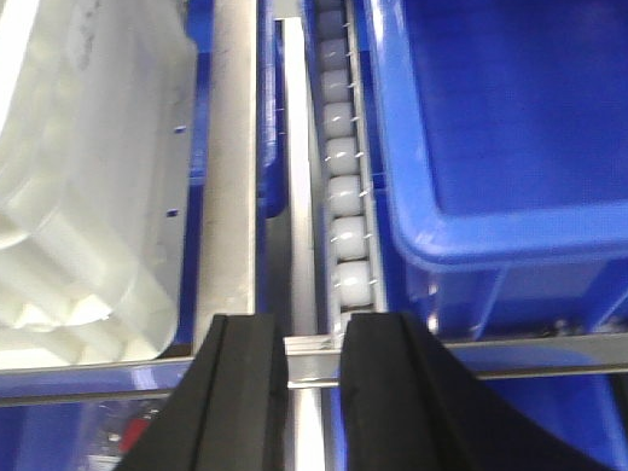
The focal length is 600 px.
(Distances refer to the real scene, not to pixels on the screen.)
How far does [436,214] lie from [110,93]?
18.8cm

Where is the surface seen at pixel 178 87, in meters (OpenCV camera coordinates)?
(-0.107, -0.117, 0.464)

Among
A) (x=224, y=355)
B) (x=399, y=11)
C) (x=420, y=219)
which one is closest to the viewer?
(x=224, y=355)

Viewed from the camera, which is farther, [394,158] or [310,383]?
[310,383]

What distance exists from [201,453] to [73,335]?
0.281 metres

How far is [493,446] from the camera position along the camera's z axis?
0.238 ft

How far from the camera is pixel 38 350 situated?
35.1cm

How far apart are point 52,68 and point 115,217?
3.26 inches

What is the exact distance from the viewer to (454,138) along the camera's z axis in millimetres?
442

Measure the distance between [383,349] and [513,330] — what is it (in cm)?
29.4

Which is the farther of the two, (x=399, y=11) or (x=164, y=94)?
(x=164, y=94)

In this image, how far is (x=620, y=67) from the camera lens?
0.460 m

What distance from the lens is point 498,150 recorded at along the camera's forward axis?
1.422 feet

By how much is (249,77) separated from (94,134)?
0.610ft

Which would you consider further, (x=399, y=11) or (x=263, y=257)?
(x=263, y=257)

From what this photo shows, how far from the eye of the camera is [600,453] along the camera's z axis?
2.199 ft

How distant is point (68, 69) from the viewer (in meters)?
0.262

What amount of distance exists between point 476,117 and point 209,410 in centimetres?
40.3

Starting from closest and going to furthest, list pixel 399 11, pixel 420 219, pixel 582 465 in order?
pixel 582 465
pixel 420 219
pixel 399 11

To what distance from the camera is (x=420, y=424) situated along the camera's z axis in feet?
0.272

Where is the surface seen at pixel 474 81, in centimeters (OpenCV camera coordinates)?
(12.6, -12.2, 46.5)

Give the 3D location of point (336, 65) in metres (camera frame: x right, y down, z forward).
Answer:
(0.020, -0.155, 0.534)

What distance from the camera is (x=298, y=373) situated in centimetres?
41.3
